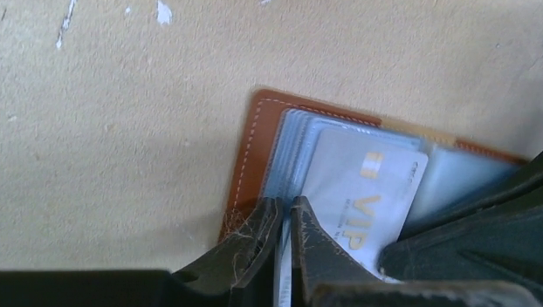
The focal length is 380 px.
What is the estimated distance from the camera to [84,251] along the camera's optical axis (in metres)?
0.15

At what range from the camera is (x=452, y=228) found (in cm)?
15.3

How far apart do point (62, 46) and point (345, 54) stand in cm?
10.0

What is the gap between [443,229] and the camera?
0.15 metres

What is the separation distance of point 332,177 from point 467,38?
3.63 inches

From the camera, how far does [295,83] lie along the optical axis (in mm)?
148

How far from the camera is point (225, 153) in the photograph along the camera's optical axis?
149 mm

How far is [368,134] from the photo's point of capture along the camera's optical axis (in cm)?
15.3

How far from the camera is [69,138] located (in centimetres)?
13.2

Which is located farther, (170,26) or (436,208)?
(436,208)

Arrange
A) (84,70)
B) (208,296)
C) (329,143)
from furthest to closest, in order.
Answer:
1. (329,143)
2. (84,70)
3. (208,296)

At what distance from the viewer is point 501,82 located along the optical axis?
17.8cm

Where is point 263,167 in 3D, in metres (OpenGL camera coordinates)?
(-0.003, -0.006, -0.154)

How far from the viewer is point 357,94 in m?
0.16

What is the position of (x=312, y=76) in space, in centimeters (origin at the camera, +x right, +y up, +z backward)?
(1.7, 3.1, -15.0)

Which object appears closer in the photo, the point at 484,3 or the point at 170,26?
the point at 170,26

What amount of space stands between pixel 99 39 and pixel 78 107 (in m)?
0.02

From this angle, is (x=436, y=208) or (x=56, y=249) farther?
(x=436, y=208)

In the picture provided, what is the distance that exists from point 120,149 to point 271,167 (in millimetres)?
56

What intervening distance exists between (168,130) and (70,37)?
4.2 centimetres

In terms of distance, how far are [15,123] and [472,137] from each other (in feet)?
0.64

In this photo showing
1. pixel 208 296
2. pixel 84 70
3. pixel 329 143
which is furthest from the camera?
pixel 329 143

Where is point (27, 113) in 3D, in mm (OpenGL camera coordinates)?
(-78, 13, -127)
